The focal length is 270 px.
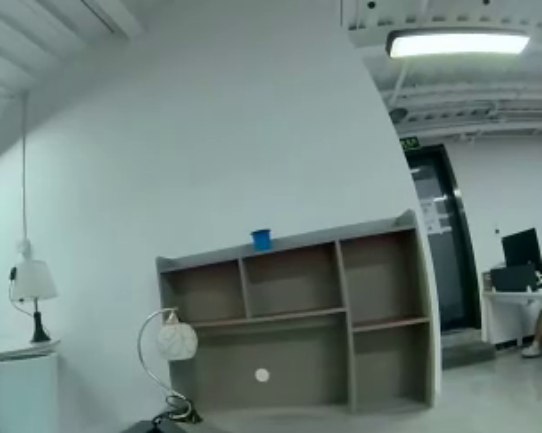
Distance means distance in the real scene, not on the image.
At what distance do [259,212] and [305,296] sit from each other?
0.355 m

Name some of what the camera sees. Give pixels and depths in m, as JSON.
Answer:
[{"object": "shelf", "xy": [303, 314], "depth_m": 0.833}]

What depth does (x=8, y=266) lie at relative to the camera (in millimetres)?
1176

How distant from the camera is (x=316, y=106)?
1.165 metres

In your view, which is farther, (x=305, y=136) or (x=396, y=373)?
(x=305, y=136)

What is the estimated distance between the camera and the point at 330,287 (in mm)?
977

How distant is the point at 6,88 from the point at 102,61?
2.882 ft

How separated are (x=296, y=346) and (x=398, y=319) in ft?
1.147

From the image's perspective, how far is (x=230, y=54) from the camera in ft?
4.215

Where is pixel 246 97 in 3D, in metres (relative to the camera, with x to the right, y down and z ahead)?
(-0.080, -0.518, 1.211)

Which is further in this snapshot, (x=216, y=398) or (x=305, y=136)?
(x=305, y=136)

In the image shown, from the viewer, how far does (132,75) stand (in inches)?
53.18

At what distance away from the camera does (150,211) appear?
44.65 inches

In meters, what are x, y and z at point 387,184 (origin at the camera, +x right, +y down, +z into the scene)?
(0.426, -0.125, 1.060)

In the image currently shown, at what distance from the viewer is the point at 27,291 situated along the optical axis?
0.770 metres

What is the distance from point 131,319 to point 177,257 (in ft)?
1.198

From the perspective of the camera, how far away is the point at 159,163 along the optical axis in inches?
46.77
